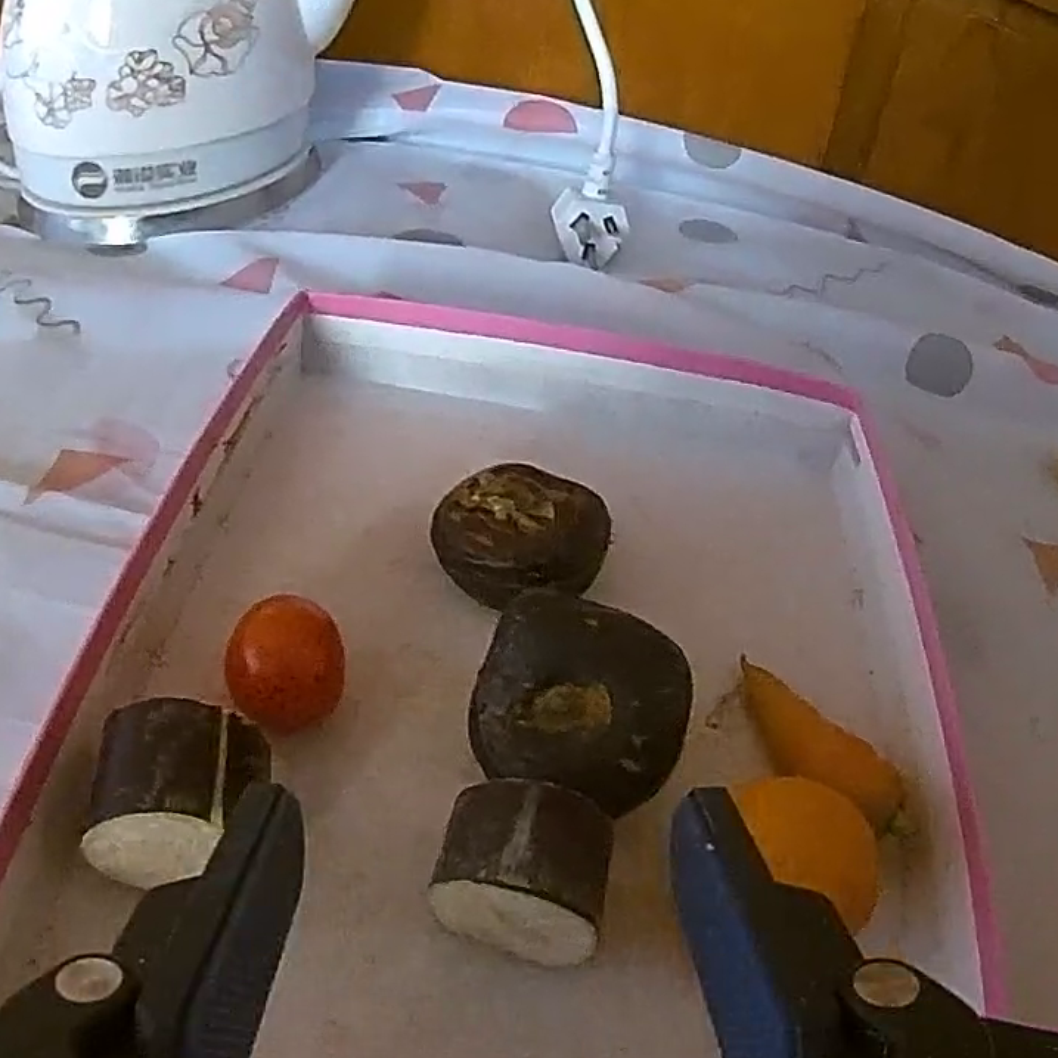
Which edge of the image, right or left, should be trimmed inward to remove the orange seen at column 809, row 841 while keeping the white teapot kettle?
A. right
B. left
A
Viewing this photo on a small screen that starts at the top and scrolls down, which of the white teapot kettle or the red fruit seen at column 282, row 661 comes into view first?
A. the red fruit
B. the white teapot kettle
B
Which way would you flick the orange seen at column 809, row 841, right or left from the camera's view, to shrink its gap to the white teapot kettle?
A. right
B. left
B
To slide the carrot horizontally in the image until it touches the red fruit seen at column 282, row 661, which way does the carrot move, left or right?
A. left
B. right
A
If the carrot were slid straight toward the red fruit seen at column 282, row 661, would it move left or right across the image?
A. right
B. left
B
